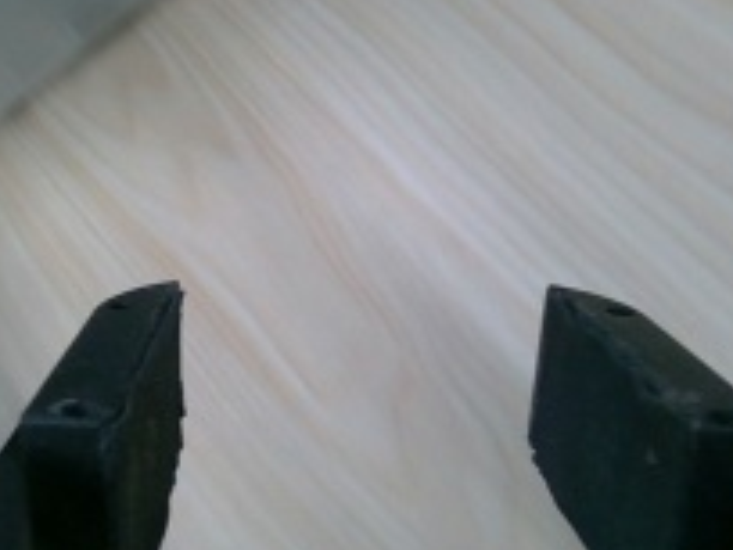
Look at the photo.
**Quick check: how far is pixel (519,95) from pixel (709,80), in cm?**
5.3 cm

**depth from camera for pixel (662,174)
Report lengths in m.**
0.228 m

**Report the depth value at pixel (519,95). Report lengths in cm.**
24.3 cm

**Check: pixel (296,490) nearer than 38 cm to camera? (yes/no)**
yes

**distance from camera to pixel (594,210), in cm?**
22.6 cm

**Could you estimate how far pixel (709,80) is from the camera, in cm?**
23.8 cm

